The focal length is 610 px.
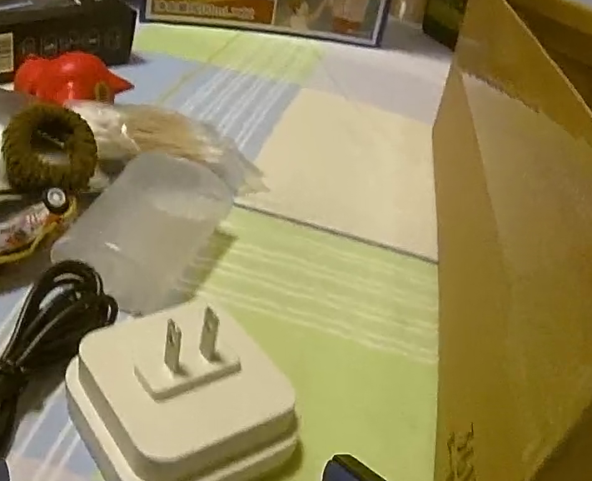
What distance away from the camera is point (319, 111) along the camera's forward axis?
0.437 metres

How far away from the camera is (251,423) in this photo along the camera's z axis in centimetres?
17.7

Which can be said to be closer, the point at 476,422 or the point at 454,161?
the point at 476,422

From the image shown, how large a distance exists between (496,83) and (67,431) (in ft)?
0.733

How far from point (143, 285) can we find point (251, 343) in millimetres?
61

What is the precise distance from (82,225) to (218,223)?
0.061 m

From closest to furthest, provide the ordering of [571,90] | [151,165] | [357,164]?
[571,90] < [151,165] < [357,164]

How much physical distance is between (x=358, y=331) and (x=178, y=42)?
1.092 ft

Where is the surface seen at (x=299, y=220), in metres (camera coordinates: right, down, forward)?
(0.002, -0.010, 0.323)

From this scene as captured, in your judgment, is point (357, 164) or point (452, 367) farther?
point (357, 164)

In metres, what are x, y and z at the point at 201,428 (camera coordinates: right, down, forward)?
(-0.026, 0.053, 0.171)

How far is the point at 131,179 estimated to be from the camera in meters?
0.280

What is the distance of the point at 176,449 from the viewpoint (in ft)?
0.534

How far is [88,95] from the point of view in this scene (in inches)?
12.91

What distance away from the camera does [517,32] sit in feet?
0.770

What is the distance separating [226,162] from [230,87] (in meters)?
0.135

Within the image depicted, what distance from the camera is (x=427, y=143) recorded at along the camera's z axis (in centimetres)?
43.6

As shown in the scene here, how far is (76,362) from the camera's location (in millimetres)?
196

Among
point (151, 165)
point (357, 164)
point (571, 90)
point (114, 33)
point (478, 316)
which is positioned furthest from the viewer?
point (114, 33)

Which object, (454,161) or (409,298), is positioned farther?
(454,161)

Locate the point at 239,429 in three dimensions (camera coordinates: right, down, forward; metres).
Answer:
(-0.015, 0.054, 0.173)

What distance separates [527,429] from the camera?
0.143 metres

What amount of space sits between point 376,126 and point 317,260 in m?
0.171
